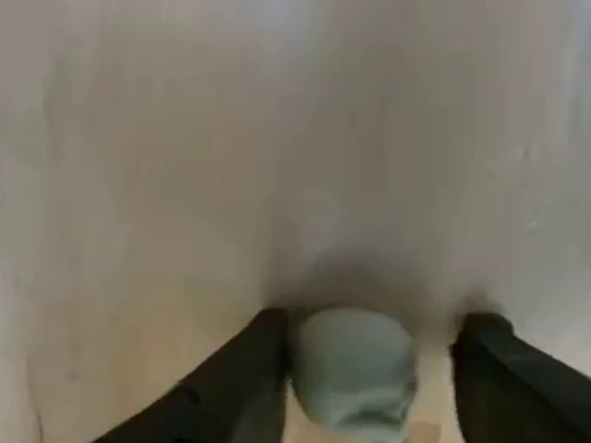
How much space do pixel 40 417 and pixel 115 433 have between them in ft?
0.225

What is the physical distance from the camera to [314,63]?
0.082 m

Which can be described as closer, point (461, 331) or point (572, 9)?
point (572, 9)

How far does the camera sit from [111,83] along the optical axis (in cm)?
8.6

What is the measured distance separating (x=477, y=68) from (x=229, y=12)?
0.117ft

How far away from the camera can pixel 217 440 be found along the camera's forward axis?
0.199ft

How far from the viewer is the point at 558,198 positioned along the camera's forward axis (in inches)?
3.45

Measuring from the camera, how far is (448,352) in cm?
10.3

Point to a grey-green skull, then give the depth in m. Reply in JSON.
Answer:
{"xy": [357, 379], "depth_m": 0.091}

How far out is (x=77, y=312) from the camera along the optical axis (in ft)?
0.348

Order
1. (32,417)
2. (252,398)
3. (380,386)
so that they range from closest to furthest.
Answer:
(252,398) → (380,386) → (32,417)

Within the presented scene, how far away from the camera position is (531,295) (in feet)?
0.315

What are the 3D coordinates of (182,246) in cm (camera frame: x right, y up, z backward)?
(-1.9, -0.4, -9.8)

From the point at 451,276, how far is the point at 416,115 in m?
0.029

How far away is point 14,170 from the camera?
0.306ft

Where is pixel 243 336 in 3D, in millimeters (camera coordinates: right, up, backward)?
(-8, -19, -92)

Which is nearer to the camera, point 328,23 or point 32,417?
point 328,23

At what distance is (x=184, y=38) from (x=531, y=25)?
4.8 centimetres
